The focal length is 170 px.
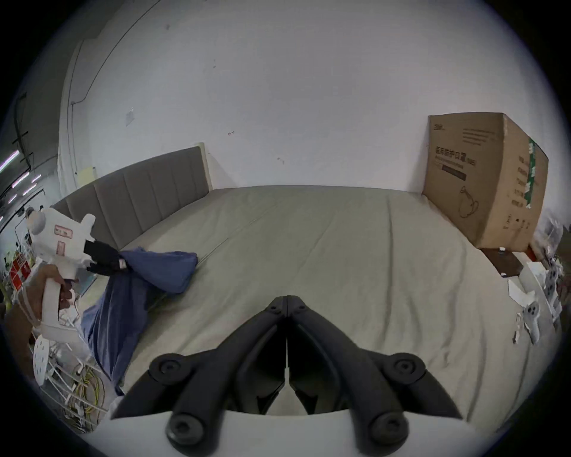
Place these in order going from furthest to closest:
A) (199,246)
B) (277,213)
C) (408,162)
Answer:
(408,162)
(277,213)
(199,246)

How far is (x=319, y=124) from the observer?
83.4cm

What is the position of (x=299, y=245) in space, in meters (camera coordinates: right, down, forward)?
(0.040, 0.048, 0.479)

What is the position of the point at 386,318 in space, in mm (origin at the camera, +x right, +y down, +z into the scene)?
(188, 166, 249)

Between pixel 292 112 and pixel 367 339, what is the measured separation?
106.3cm

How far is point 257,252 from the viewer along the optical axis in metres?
0.468

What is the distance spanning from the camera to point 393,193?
0.806 m

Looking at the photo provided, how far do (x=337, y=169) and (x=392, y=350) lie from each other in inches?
37.05

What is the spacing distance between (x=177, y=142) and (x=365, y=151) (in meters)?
1.410

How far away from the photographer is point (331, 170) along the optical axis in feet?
3.125

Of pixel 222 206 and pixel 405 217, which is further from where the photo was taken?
pixel 222 206

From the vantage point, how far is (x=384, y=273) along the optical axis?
0.346 m

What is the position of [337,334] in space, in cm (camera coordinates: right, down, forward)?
(2.4, 4.8, 6.5)

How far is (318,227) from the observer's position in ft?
1.839

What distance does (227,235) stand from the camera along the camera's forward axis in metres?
0.566

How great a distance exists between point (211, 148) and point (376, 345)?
1.354 metres

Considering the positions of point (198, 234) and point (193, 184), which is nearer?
point (198, 234)

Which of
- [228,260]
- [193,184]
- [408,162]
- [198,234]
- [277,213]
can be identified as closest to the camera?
[228,260]

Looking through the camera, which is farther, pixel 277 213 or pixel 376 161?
pixel 376 161

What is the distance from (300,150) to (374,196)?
1.647ft

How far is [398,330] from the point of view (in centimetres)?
22.1

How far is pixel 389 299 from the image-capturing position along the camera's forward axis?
28.4 cm

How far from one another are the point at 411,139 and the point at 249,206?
0.996m
